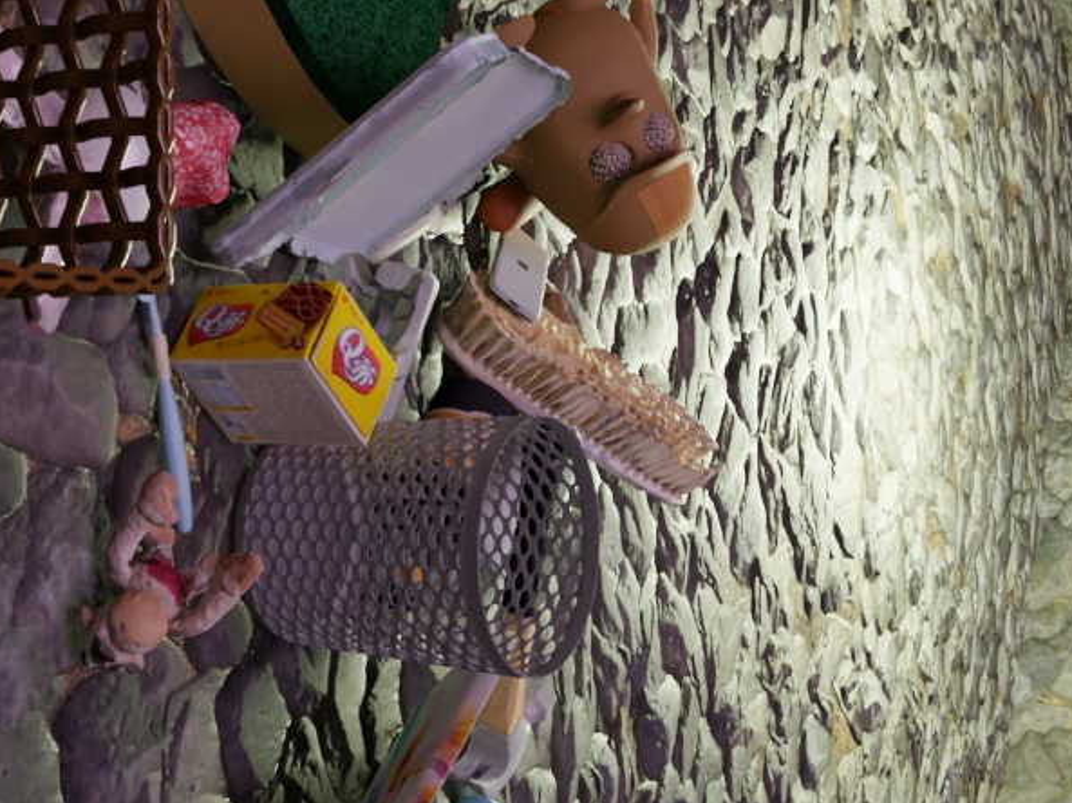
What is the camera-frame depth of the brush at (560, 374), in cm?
127.0
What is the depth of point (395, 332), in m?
1.076
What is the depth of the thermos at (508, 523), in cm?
126.4
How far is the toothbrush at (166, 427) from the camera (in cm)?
96.9
